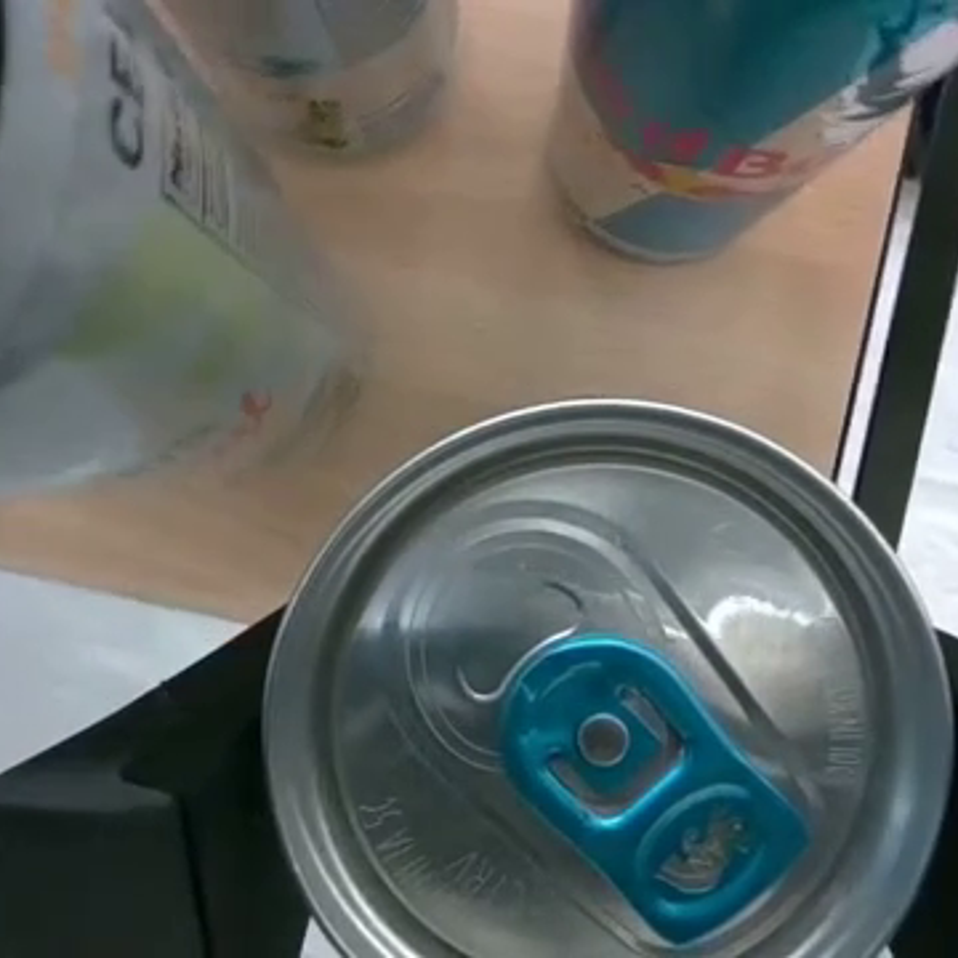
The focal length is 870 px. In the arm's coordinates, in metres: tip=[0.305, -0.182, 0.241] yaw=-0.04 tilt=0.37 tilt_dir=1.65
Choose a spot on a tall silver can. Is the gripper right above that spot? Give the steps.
Tall silver can: pixel (608, 719)
Spot straight below the gripper: (596, 625)
Error right in the picture ~ -0.001 m
Error up in the picture ~ -0.002 m
Picture right, in the arm's axes = (cos(yaw), sin(yaw)) = (cos(-0.04), sin(-0.04)) = (0.999, -0.040)
Picture up, in the arm's axes = (-sin(yaw), cos(yaw)) = (0.040, 0.999)
Move = error right * picture right + error up * picture up = -0.001 * (0.999, -0.040) + (-0.002) * (0.040, 0.999) = (-0.001, -0.002) m
Goal = tip + move = (0.305, -0.182) + (-0.001, -0.002) = (0.304, -0.184) m
Distance to move = sqrt((-0.001)**2 + (-0.002)**2) = 0.002 m
Lined up (within 0.02 m)? 0.002 < 0.02, so yes
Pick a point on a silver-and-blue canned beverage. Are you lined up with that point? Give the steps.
Silver-and-blue canned beverage: pixel (341, 62)
Spot straight below the gripper: (596, 625)
Error right in the picture ~ -0.042 m
Error up in the picture ~ 0.090 m
Picture right, in the arm's axes = (cos(yaw), sin(yaw)) = (cos(-0.04), sin(-0.04)) = (0.999, -0.040)
Picture up, in the arm's axes = (-sin(yaw), cos(yaw)) = (0.040, 0.999)
Move = error right * picture right + error up * picture up = -0.042 * (0.999, -0.040) + 0.090 * (0.040, 0.999) = (-0.038, 0.092) m
Goal = tip + move = (0.305, -0.182) + (-0.038, 0.092) = (0.267, -0.090) m
Distance to move = sqrt((-0.038)**2 + 0.092**2) = 0.100 m
Lined up (within 0.02 m)? 0.100 >= 0.02, so no
